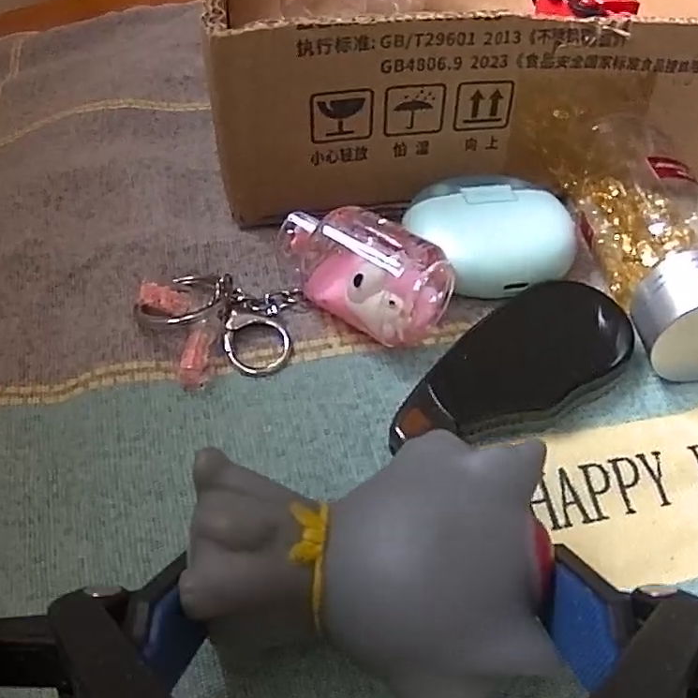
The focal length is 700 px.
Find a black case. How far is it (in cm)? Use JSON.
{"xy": [511, 360], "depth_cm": 19.6}
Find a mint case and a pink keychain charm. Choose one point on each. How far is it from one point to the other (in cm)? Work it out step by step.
Mint case: pixel (488, 235), depth ≈ 21.6 cm
Pink keychain charm: pixel (371, 277), depth ≈ 19.6 cm
Offset in the image plane ≈ 4.0 cm
Depth offset = 21.6 - 19.6 = 2.0 cm
Distance = √(offset in the image plane² + depth offset²) = √(4.0² + 2.0²) = 4.5 cm
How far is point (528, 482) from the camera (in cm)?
13.4
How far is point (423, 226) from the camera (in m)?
0.220
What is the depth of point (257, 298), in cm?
22.0
